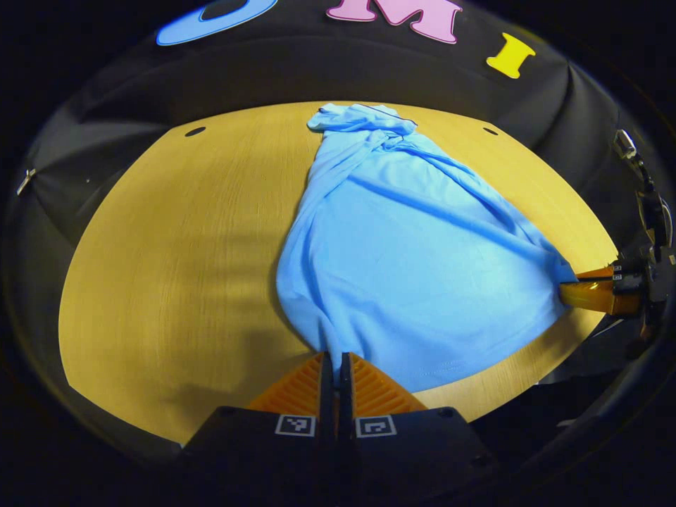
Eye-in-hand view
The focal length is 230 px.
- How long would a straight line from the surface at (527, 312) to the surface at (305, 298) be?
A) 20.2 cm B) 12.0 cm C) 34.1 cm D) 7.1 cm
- A)
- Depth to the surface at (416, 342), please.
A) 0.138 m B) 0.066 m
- A)
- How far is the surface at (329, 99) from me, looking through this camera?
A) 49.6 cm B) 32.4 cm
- A)
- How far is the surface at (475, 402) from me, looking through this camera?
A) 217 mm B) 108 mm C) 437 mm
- B)
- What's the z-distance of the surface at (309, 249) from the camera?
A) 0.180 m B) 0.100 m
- A)
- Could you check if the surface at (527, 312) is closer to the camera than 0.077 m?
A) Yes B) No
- B)
